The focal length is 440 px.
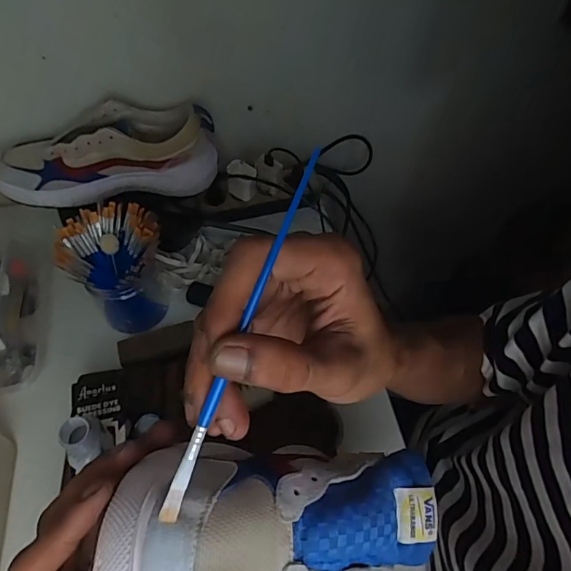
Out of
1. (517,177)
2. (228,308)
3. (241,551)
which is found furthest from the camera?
(517,177)

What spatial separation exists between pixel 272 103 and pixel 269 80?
58 millimetres

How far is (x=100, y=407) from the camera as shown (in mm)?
460

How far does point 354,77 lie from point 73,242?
0.447 meters

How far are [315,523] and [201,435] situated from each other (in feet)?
0.318

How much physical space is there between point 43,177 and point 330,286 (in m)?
0.524

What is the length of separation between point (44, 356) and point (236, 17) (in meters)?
0.457

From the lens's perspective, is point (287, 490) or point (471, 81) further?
point (471, 81)

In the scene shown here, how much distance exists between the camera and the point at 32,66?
22.49 inches

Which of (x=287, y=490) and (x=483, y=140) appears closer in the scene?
(x=287, y=490)

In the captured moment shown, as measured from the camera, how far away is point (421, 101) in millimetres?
750

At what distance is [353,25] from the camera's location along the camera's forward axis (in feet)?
1.744

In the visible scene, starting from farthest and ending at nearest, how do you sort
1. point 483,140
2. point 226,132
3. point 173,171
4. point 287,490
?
point 483,140 → point 226,132 → point 173,171 → point 287,490

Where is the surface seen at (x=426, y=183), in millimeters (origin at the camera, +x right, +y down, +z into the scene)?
(298, -215, 936)

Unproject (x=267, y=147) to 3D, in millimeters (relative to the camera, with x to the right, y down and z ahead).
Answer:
(-31, -242, 777)

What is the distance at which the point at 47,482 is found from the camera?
53.3 centimetres

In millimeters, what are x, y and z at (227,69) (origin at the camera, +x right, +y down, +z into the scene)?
(-78, -291, 598)

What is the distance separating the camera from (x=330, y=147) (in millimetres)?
776

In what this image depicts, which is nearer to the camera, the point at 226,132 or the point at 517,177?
the point at 226,132

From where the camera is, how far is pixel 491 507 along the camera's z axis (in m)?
0.362

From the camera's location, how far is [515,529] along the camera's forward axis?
12.93 inches

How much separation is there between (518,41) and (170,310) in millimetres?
671

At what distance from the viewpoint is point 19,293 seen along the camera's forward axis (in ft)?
1.886
